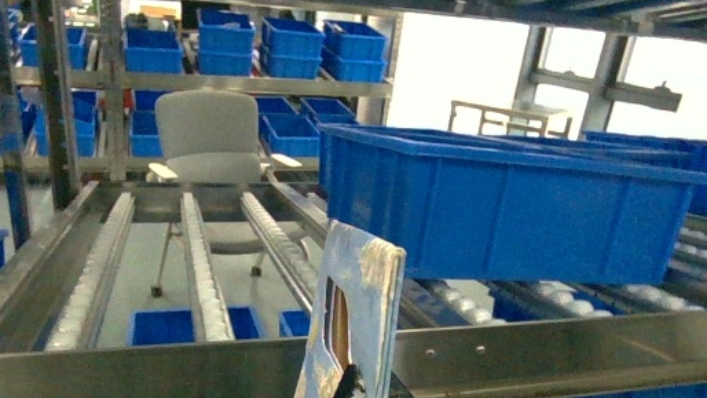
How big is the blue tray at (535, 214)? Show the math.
True size ≈ 53.5 cm
Edge pixels: (330, 195), (680, 228)
Size in pixels = sqrt((680 - 330)^2 + (228 - 195)^2) = 352 px
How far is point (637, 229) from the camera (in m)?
0.80
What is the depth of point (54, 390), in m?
0.50
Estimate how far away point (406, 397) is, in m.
0.08
